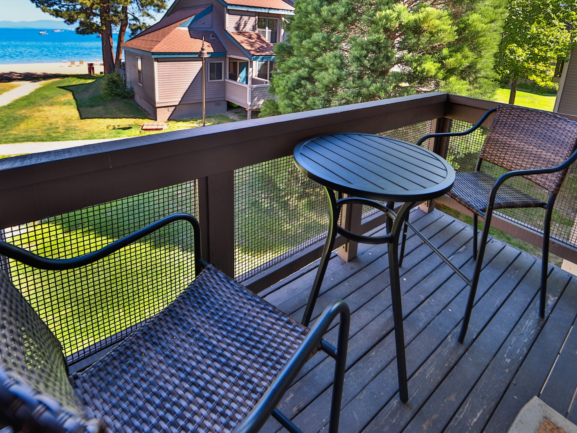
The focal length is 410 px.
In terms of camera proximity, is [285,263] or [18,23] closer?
[285,263]

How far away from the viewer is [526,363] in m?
1.72

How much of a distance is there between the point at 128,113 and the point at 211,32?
445cm

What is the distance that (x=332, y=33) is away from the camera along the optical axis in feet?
31.2

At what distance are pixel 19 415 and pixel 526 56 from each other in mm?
13163

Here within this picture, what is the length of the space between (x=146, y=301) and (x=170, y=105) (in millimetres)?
14183

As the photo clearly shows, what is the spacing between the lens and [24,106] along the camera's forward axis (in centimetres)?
1730

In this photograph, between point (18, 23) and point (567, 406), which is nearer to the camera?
point (567, 406)

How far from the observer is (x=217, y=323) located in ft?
3.37

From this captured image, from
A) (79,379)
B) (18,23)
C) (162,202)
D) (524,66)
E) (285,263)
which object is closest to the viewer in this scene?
(79,379)

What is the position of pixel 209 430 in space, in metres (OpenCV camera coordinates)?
(-0.15, 0.40, 0.77)

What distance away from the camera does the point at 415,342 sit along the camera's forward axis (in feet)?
5.89

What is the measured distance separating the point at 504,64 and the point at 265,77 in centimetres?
797

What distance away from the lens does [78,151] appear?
1105 mm

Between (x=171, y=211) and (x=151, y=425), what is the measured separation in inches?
30.1

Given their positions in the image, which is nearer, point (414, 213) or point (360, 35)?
point (414, 213)

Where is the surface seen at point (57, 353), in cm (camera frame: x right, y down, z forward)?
(-43, 26, 76)

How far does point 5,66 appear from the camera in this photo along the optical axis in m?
28.1

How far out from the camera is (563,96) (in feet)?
33.9

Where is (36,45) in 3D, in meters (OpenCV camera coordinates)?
(-28.78, -19.53, 46.19)

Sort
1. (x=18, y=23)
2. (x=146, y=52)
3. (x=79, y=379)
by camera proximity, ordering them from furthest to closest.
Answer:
(x=18, y=23)
(x=146, y=52)
(x=79, y=379)

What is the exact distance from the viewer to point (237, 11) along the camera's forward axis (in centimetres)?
1423

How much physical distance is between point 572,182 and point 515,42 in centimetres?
1030
